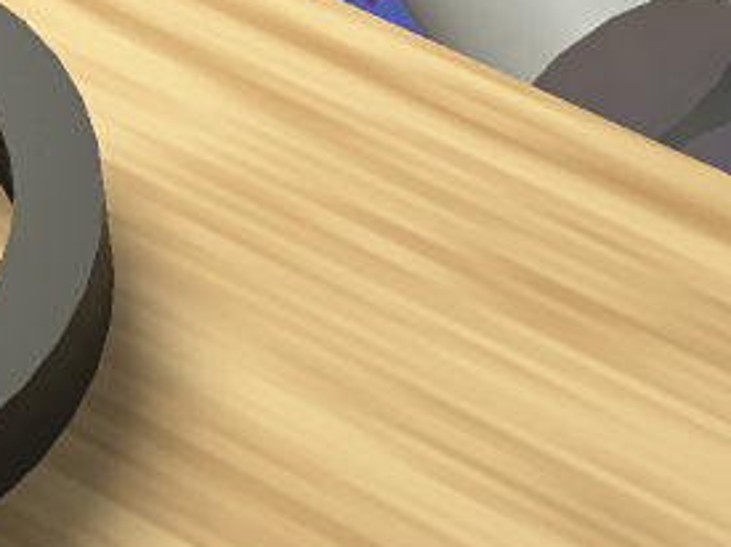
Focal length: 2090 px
The camera sees the point at column 679, row 86 at a depth of 838 millimeters.
Between the point at column 11, row 404 and the point at column 304, row 187, the one that comes first in depth is the point at column 11, row 404.
The distance between the camera and the point at column 485, row 351 comes out to 327 millimeters.
The point at column 107, row 1 sits 362 millimeters from the camera.
The real-world distance between the point at column 679, row 86 and the point at column 11, row 404 is approximately 578 millimeters.
Judging by eye, the point at column 447, row 25 is 818 millimeters from the camera.
